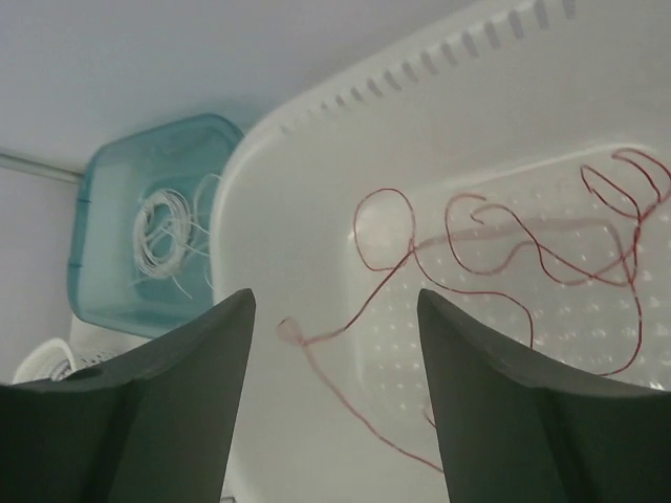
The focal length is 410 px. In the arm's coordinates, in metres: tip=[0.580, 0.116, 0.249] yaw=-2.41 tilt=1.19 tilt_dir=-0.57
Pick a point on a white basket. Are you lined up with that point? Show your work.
White basket: pixel (315, 209)
Where the gripper would land if lowered vertically: (494, 329)
Gap right in the image ≈ -0.124 m
Gap up in the image ≈ 0.106 m
Image right, in the arm's axes = (cos(yaw), sin(yaw)) = (cos(-2.41), sin(-2.41)) = (-0.744, -0.668)
Image up, in the arm's axes = (-sin(yaw), cos(yaw)) = (0.668, -0.744)
Move = gap right × image right + gap up × image up = -0.124 × (-0.744, -0.668) + 0.106 × (0.668, -0.744) = (0.163, 0.004) m
New position = tip + move = (0.580, 0.116) + (0.163, 0.004) = (0.743, 0.120) m
Distance to move = √(0.163² + 0.004²) = 0.163 m
Lined up (within 0.02 m)? 0.163 ≥ 0.02, so no
